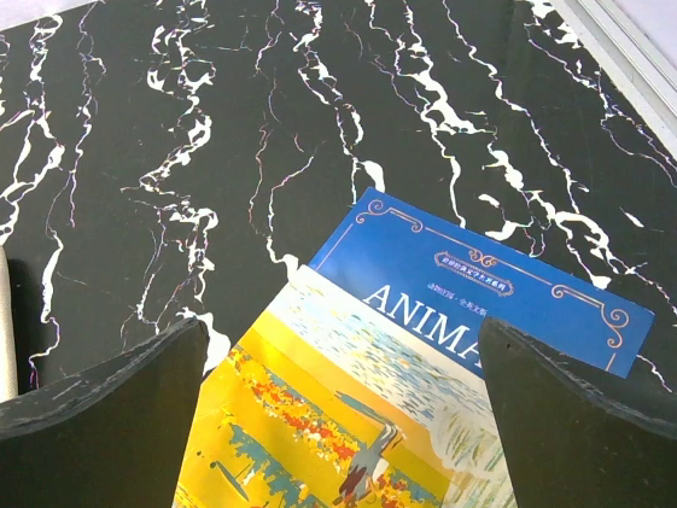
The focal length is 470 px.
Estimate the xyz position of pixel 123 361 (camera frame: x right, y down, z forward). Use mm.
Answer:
(-48, 24, 105)

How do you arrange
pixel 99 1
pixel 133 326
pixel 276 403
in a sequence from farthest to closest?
pixel 99 1 → pixel 133 326 → pixel 276 403

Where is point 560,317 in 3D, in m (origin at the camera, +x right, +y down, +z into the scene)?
(0.095, 0.027, 0.199)

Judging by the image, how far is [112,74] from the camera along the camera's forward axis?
14.43 inches

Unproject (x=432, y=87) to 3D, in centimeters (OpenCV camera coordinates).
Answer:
(5.9, -10.4, 29.7)

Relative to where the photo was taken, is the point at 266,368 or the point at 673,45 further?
the point at 673,45

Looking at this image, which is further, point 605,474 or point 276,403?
point 276,403

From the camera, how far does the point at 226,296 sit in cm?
24.7

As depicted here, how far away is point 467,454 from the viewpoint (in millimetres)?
158

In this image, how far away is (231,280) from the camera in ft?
0.826

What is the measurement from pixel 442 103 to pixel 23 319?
0.896 feet

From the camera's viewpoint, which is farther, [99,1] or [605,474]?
[99,1]

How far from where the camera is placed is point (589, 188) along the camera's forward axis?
240mm

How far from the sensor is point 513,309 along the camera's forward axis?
0.670 feet

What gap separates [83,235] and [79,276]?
0.029 meters

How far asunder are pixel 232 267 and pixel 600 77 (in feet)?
0.790

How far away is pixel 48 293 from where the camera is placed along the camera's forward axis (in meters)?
0.270

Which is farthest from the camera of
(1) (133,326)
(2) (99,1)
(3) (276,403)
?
(2) (99,1)

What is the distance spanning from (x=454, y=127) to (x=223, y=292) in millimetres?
161

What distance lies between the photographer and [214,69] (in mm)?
346

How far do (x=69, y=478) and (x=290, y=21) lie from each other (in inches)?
14.03

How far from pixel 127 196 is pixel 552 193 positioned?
0.249m

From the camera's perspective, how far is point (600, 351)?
188 millimetres
